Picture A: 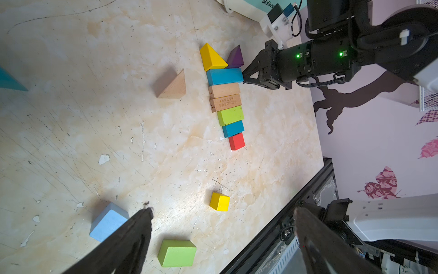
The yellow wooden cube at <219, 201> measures 0.035 meters across.
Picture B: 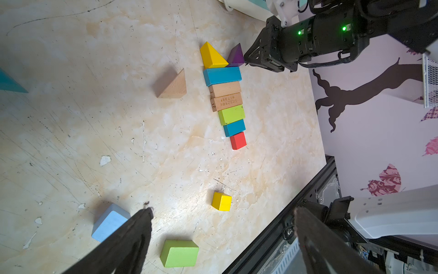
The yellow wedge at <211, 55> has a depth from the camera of 0.287 meters.
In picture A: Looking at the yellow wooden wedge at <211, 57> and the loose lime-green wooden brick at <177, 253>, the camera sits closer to the loose lime-green wooden brick.
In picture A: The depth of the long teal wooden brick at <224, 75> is 0.321 meters.
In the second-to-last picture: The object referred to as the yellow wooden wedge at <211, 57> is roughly 0.050 meters long.
